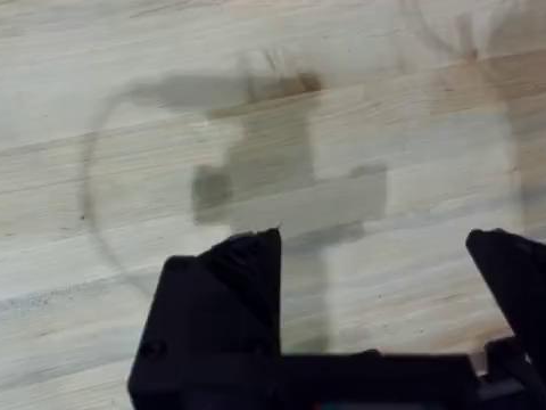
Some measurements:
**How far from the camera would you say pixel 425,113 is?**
~42.2 cm.

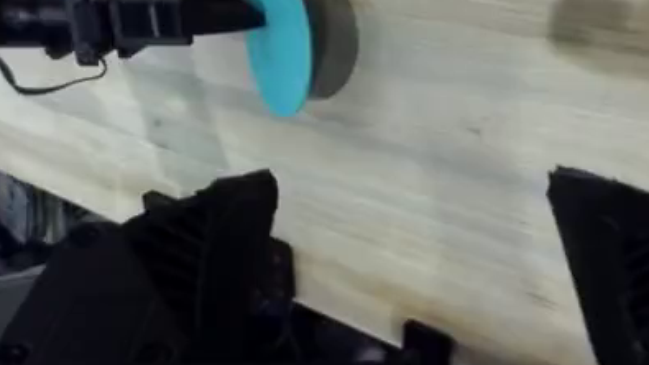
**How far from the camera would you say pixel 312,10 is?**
~45.9 cm.

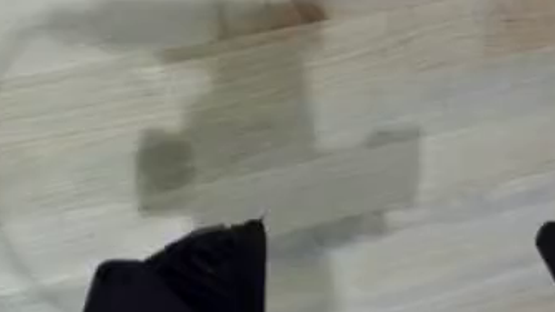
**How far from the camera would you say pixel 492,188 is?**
~44.9 cm.

